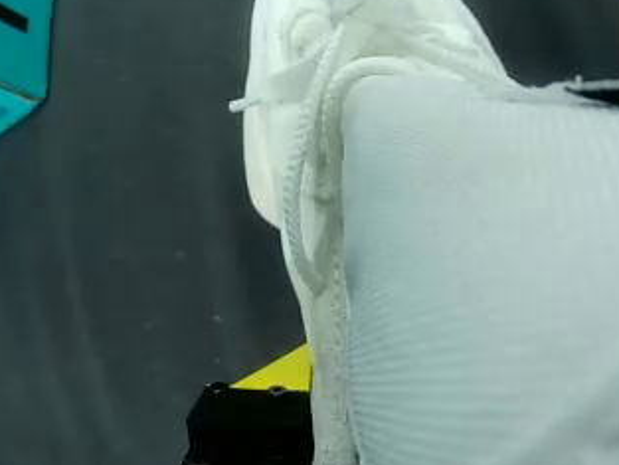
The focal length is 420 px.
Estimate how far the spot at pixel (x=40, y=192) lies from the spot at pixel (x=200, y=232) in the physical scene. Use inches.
5.5
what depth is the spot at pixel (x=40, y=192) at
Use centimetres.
24.8
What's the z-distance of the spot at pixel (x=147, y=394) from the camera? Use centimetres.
21.9
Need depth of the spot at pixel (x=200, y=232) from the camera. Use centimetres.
21.1
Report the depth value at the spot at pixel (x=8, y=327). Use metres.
0.258
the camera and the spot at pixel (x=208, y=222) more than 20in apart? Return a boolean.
false
